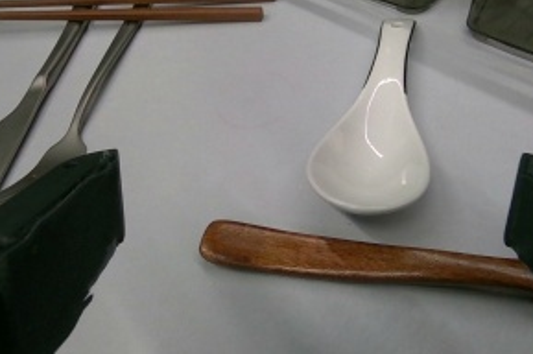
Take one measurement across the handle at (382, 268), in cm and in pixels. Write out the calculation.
Real span ≈ 1.1 cm
Endpoints: (381, 281), (385, 246)
Apparent span = √((385 - 381)² + (281 - 246)²) = 35 px
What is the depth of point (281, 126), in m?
0.183
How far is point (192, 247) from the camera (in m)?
0.149
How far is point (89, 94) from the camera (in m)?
0.221
